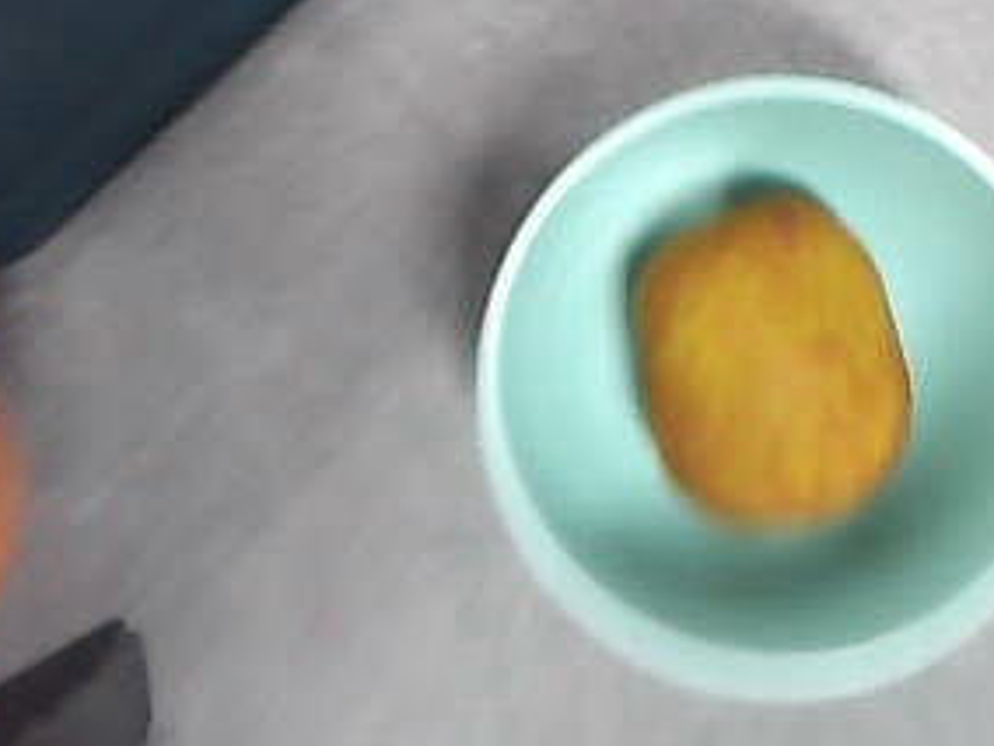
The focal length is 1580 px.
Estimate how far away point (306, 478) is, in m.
0.360
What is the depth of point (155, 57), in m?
0.359
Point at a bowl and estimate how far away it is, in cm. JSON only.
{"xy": [558, 488], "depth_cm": 32.7}
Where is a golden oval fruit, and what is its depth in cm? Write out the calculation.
Location: (775, 358)
Edge pixels: (719, 214), (822, 523)
Size in the image = sqrt((822 - 719)^2 + (523 - 214)^2) = 326 px
Physical size: about 6.8 cm
Depth = focal length * physical size / size in the image = 1580 * 6.8 / 326 = 33.0 cm
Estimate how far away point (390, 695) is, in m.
0.357
